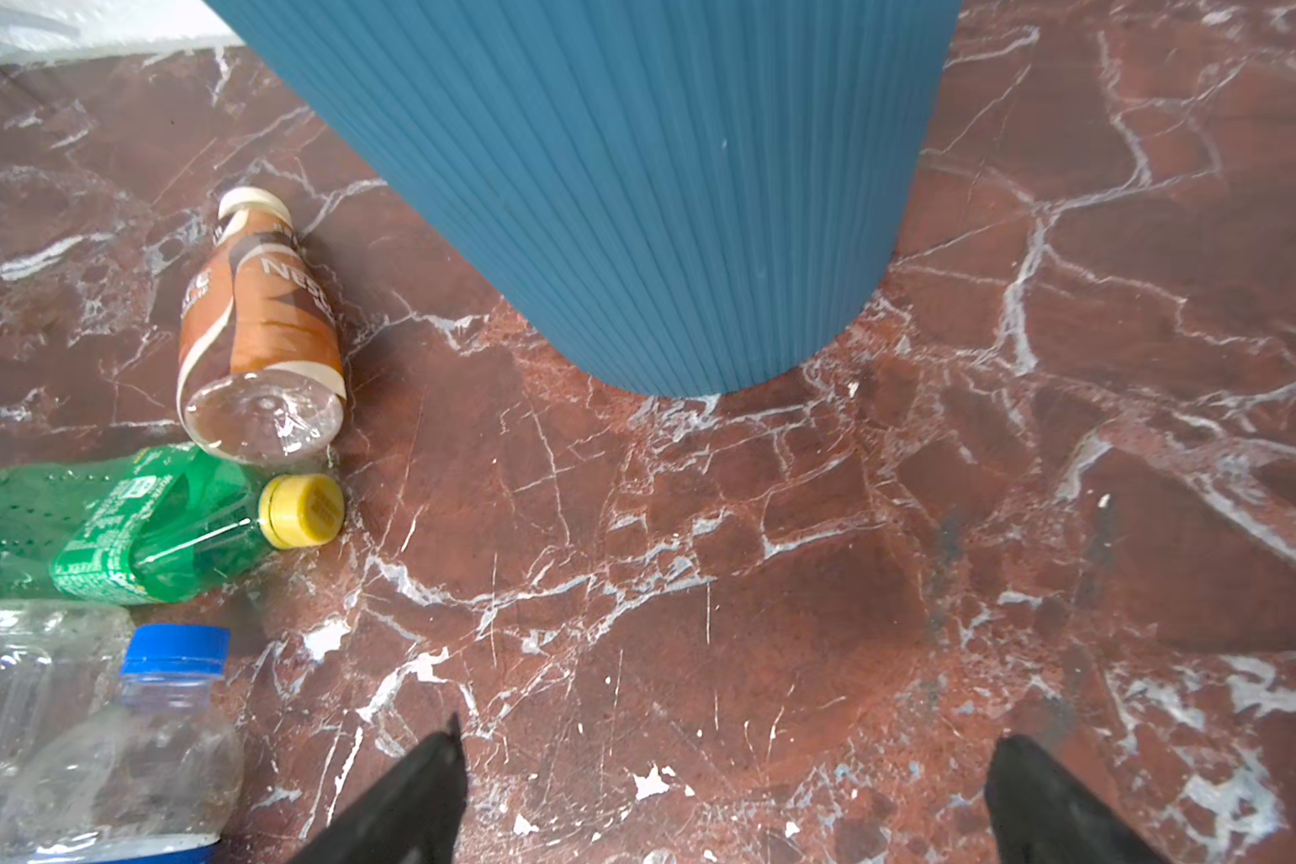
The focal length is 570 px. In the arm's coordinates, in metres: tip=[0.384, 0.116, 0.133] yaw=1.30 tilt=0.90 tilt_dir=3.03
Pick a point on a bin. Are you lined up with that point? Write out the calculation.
Bin: pixel (632, 146)
Going straight down, the gripper lands at: (777, 728)
Gap right in the image ≈ -0.015 m
Gap up in the image ≈ 0.115 m
Image right, in the arm's axes = (cos(yaw), sin(yaw)) = (cos(1.30), sin(1.30)) = (0.267, 0.964)
Image up, in the arm's axes = (-sin(yaw), cos(yaw)) = (-0.964, 0.267)
Move = gap right × image right + gap up × image up = -0.015 × (0.267, 0.964) + 0.115 × (-0.964, 0.267) = (-0.115, 0.016) m
Target = tip + move = (0.384, 0.116) + (-0.115, 0.016) = (0.269, 0.132) m
Length of the move = √((-0.115)² + 0.016²) = 0.116 m
Lined up (within 0.02 m)? 0.116 ≥ 0.02, so no
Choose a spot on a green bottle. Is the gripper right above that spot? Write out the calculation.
Green bottle: pixel (108, 521)
Going straight down, the gripper lands at: (777, 728)
Gap right in the image ≈ -0.273 m
Gap up in the image ≈ 0.075 m
Image right, in the arm's axes = (cos(yaw), sin(yaw)) = (cos(1.30), sin(1.30)) = (0.267, 0.964)
Image up, in the arm's axes = (-sin(yaw), cos(yaw)) = (-0.964, 0.267)
Move = gap right × image right + gap up × image up = -0.273 × (0.267, 0.964) + 0.075 × (-0.964, 0.267) = (-0.145, -0.243) m
Target = tip + move = (0.384, 0.116) + (-0.145, -0.243) = (0.239, -0.127) m
Length of the move = √((-0.145)² + (-0.243)²) = 0.283 m
Lined up (within 0.02 m)? 0.283 ≥ 0.02, so no
